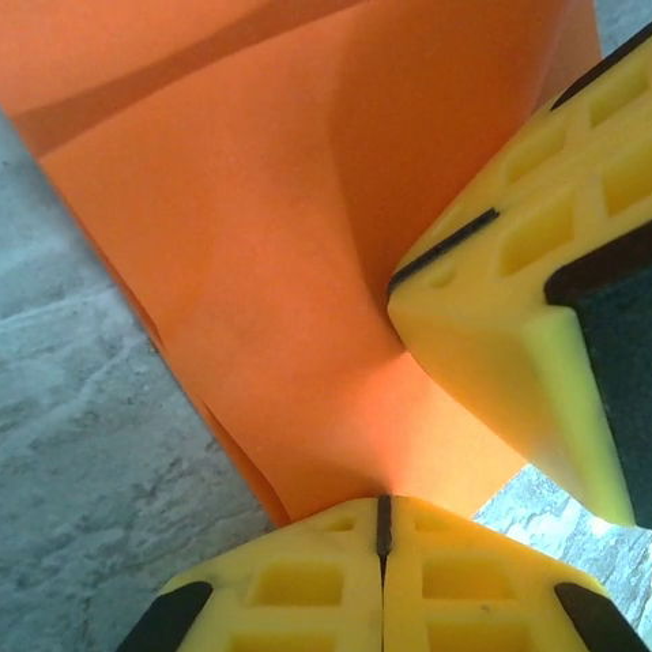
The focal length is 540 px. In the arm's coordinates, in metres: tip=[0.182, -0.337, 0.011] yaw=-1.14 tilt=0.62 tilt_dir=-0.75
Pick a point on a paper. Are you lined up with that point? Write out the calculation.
Paper: at (272, 245)
Going straight down, the gripper lands at: (375, 523)
Offset right in the image ≈ -0.017 m
Offset up in the image ≈ 0.050 m
Image right, in the arm's axes = (cos(yaw), sin(yaw)) = (cos(-1.14), sin(-1.14)) = (0.418, -0.909)
Image up, in the arm's axes = (-sin(yaw), cos(yaw)) = (0.909, 0.418)
Move = offset right · image right + offset up · image up = -0.017 · (0.418, -0.909) + 0.050 · (0.909, 0.418) = (0.038, 0.036) m
New position = tip + move = (0.182, -0.337) + (0.038, 0.036) = (0.220, -0.301) m
Length of the move = √(0.038² + 0.036²) = 0.052 m
Lined up (within 0.02 m)? 0.052 ≥ 0.02, so no
